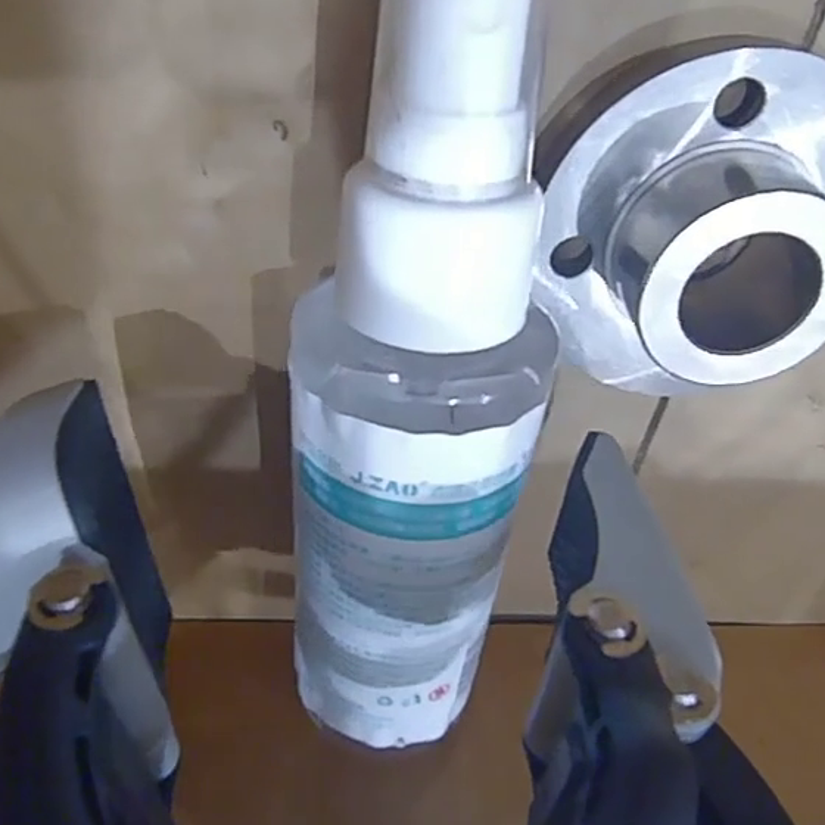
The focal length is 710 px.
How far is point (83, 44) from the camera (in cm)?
9.6
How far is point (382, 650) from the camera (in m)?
0.12
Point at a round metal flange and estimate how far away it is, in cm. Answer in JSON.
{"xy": [727, 195], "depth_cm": 9.0}
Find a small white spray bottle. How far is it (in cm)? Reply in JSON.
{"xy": [426, 363], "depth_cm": 9.3}
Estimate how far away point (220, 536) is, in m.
0.15
